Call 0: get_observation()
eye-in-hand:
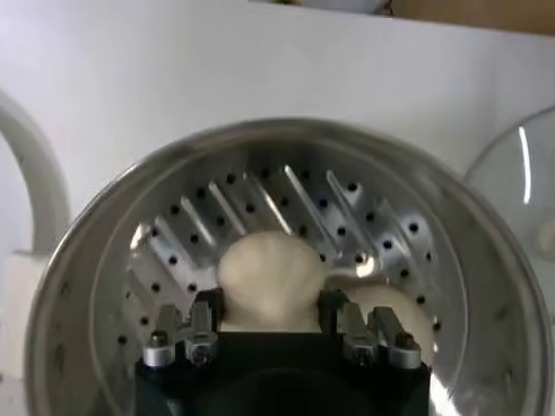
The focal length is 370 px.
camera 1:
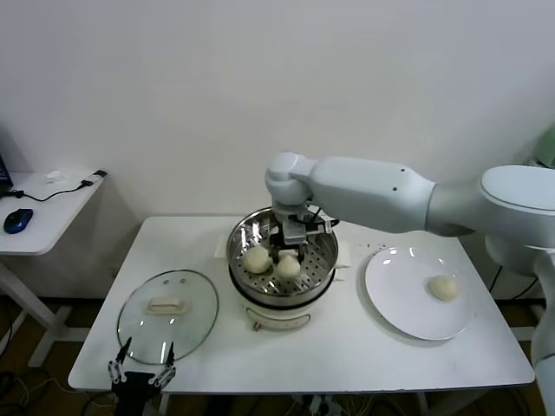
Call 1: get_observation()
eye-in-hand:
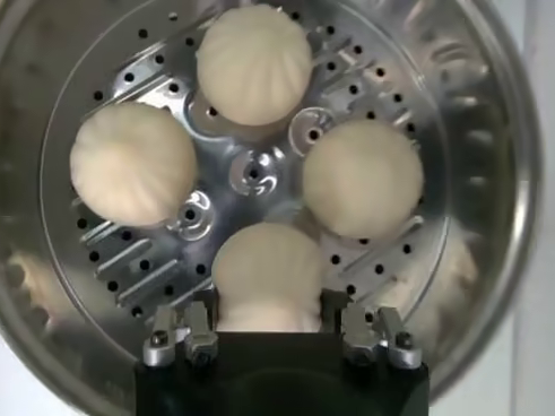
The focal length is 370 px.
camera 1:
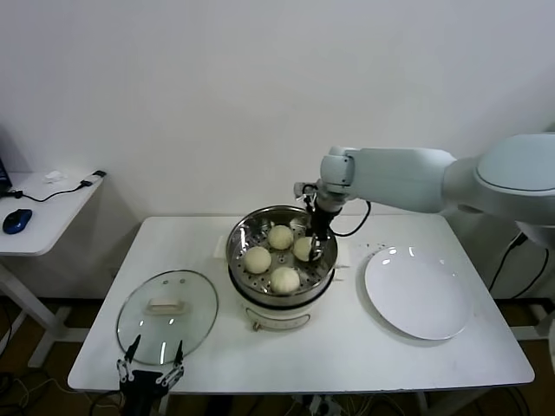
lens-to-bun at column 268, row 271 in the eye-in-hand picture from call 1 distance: 21.6 cm
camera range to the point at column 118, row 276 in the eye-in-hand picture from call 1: 23.9 cm
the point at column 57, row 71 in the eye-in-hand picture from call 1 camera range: 23.0 cm
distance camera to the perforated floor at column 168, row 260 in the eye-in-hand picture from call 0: 27.0 cm
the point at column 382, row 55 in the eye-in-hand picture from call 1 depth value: 26.8 cm
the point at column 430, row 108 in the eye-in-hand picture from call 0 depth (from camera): 40.9 cm
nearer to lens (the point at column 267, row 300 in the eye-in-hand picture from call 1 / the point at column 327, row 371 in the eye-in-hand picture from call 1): The point at column 327, row 371 in the eye-in-hand picture from call 1
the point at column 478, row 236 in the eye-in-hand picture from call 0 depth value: 22.6 cm
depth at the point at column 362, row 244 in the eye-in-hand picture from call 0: 27.6 cm
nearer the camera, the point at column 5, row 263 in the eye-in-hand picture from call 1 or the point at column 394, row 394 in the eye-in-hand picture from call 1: The point at column 394, row 394 in the eye-in-hand picture from call 1
